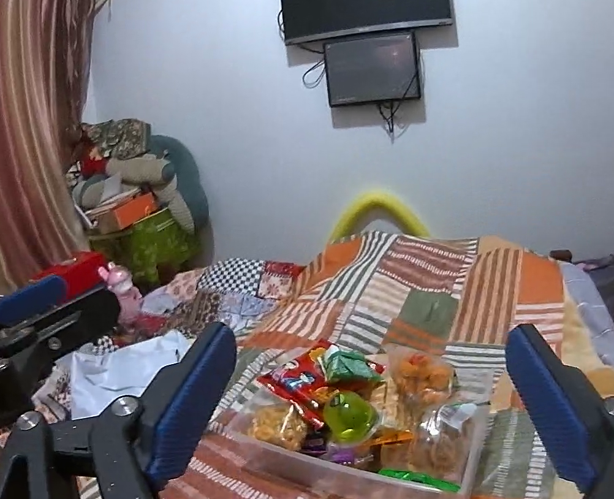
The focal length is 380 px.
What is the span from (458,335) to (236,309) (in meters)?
0.712

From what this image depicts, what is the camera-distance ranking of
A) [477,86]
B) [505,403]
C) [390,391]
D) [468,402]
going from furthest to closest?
[477,86], [505,403], [390,391], [468,402]

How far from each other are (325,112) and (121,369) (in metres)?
1.297

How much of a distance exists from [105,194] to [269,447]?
62.90 inches

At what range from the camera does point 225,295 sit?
47.42 inches

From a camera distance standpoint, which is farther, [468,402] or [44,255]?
[44,255]

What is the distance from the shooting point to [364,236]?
38.40 inches

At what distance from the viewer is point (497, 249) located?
81.2 centimetres

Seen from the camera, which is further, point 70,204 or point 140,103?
point 140,103

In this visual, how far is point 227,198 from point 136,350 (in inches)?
44.89

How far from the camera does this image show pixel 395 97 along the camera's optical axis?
1403mm

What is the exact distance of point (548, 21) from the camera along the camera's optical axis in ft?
3.683

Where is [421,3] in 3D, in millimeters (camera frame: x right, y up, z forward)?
(421, 978, 1229)

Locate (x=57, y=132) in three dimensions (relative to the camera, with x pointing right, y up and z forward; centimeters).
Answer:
(-141.5, 60.5, 170.2)

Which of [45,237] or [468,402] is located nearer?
[468,402]

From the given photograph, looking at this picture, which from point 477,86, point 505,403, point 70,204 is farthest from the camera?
point 70,204

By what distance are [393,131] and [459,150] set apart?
293 mm

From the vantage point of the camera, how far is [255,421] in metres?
0.385

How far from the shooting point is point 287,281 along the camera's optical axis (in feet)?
3.953

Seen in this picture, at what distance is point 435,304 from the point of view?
0.724 m

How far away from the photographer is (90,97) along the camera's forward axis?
194.9cm

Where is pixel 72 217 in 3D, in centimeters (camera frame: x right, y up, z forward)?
(-120.7, 14.0, 166.3)

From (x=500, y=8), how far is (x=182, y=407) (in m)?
1.699
